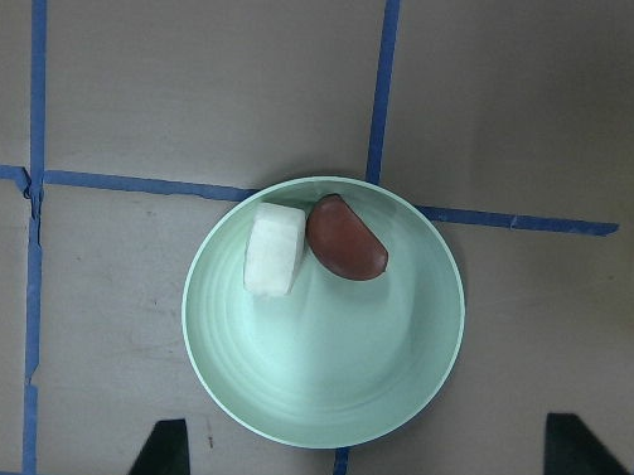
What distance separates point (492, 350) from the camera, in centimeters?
It's 45.1 cm away.
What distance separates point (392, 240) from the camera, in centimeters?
It's 42.6 cm away.
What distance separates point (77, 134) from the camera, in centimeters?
It's 41.4 cm away.
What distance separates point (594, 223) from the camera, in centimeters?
It's 43.3 cm away.
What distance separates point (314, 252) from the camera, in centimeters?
It's 39.6 cm away.
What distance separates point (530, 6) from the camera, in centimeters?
It's 40.2 cm away.
